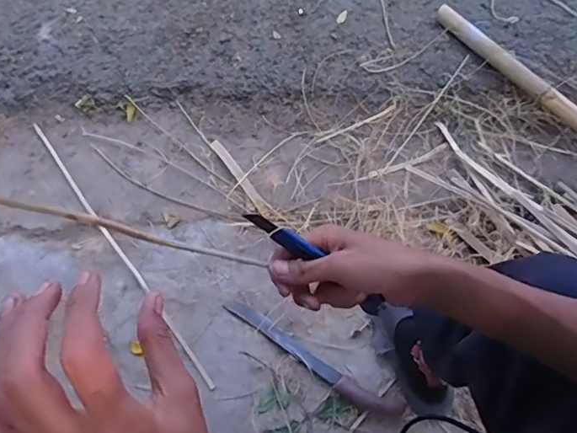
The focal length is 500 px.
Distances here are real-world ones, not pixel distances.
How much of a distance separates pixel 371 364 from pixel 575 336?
2.088ft

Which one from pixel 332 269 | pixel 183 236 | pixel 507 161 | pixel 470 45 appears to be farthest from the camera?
pixel 470 45

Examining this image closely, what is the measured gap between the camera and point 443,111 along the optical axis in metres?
1.408

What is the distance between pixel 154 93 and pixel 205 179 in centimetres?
31.7

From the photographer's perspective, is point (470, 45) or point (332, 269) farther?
point (470, 45)

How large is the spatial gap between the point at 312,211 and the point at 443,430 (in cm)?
55.5

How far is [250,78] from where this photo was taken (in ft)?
4.651

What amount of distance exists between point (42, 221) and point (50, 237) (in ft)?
0.192

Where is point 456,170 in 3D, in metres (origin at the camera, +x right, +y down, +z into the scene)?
(0.436, -0.119, 1.298)

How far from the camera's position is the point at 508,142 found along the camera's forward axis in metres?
1.369

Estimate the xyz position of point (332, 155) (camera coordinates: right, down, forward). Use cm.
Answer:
(11.5, -16.1, 132.6)

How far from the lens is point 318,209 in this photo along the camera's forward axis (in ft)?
4.057

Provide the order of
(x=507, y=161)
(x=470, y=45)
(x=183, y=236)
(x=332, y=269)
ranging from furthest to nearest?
(x=470, y=45) > (x=507, y=161) > (x=183, y=236) > (x=332, y=269)

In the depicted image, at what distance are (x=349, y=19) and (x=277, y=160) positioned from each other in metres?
0.532

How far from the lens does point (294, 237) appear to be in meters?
0.461

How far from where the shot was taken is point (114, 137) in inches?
53.61

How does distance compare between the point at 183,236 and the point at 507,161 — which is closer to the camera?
the point at 183,236

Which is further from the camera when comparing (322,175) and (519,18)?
(519,18)

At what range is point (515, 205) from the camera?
1.211 meters

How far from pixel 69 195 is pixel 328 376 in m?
0.777

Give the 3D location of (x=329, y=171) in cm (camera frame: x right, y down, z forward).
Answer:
(10.7, -11.6, 130.2)

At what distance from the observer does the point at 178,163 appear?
1.317m

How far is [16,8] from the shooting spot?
5.034ft
